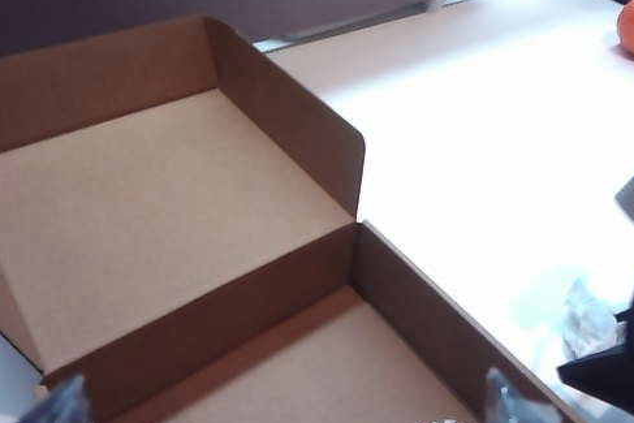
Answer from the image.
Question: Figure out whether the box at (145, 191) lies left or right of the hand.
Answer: I'm going with left.

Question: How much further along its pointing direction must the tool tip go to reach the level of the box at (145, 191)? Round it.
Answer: I'd say 26 centimeters.

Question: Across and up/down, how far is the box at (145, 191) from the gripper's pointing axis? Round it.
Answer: Go 12 centimeters to the left and 12 centimeters down.

